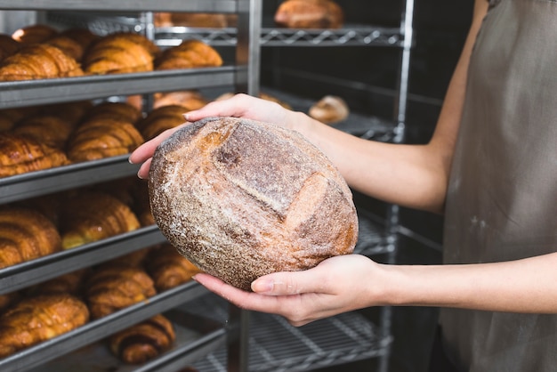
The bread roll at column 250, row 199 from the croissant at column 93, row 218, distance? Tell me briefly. Roughly 0.377 meters.
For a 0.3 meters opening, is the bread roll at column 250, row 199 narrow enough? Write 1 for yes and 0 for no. 1
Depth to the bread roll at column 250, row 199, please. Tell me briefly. Looks like 0.993 meters.
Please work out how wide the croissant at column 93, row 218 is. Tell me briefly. Just about 0.065 meters.
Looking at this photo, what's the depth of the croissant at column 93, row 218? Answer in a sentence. I'd estimate 1.300 meters.
